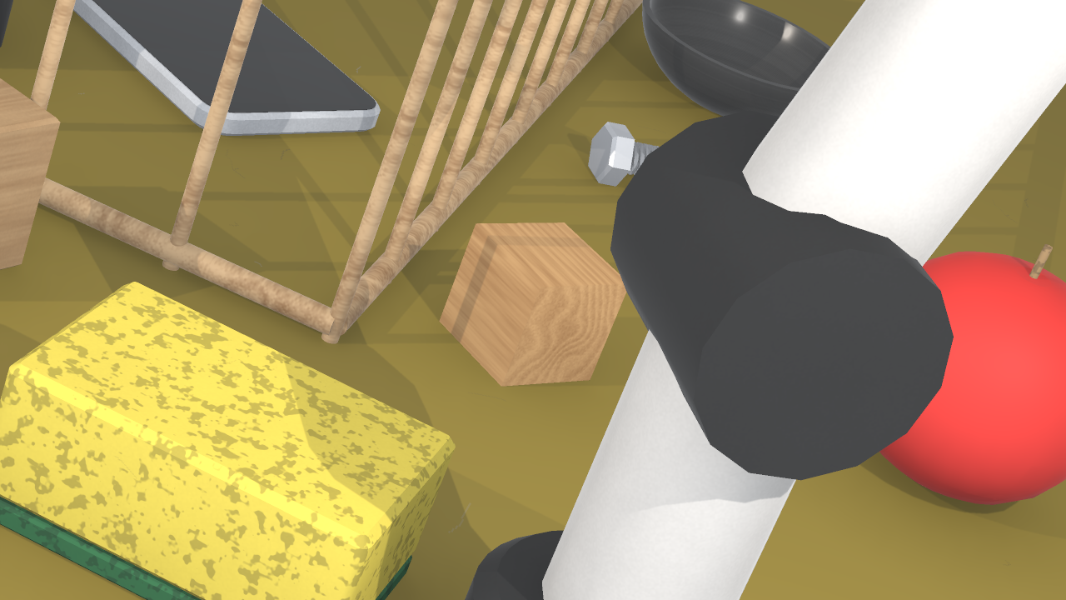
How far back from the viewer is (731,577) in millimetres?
457

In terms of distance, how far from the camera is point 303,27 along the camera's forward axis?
0.803 metres

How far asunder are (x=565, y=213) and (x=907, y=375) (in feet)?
1.056

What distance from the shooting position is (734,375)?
0.416 m

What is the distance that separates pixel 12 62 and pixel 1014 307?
1.035 feet

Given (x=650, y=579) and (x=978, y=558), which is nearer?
(x=650, y=579)

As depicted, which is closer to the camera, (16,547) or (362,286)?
(16,547)

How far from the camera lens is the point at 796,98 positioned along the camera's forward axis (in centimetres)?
42.8

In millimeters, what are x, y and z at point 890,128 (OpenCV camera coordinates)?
(66, -32, 412)

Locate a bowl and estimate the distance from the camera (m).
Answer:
[734,47], 0.915 m

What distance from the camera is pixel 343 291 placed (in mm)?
604

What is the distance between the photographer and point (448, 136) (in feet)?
2.504

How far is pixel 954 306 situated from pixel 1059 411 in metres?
0.041

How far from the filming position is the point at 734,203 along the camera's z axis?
427 millimetres

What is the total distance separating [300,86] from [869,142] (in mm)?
353

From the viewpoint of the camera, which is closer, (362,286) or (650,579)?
(650,579)

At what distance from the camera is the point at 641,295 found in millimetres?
444

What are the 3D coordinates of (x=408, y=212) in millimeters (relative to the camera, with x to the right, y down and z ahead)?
(-36, -25, 642)
